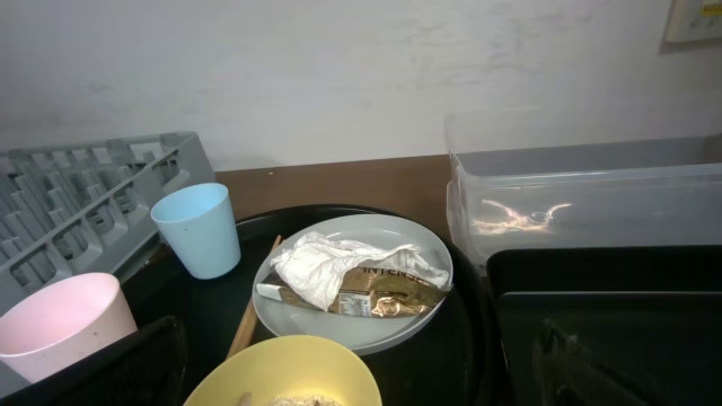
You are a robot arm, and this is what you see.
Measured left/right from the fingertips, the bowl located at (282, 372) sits five centimetres left.
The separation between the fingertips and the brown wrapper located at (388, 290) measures twenty-two centimetres.
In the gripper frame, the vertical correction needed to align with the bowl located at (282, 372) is fourteen centimetres down.
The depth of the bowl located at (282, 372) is twenty-five centimetres.
